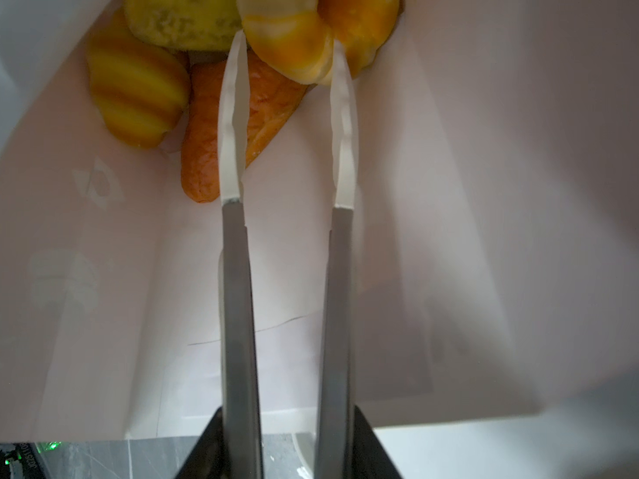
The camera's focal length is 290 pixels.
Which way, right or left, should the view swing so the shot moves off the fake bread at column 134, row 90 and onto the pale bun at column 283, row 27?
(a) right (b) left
a
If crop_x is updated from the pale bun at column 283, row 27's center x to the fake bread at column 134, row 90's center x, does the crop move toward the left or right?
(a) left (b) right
a
